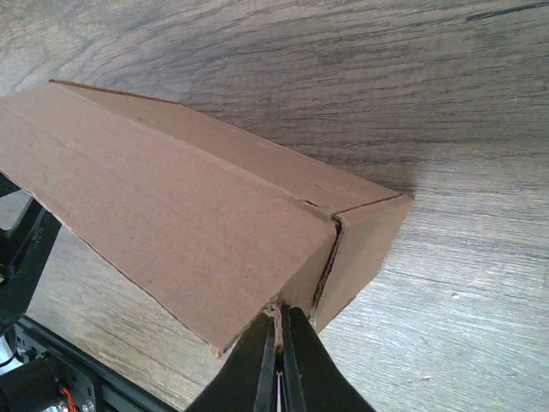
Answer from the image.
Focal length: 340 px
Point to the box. [171, 215]
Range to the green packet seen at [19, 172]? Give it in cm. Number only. Not in the image
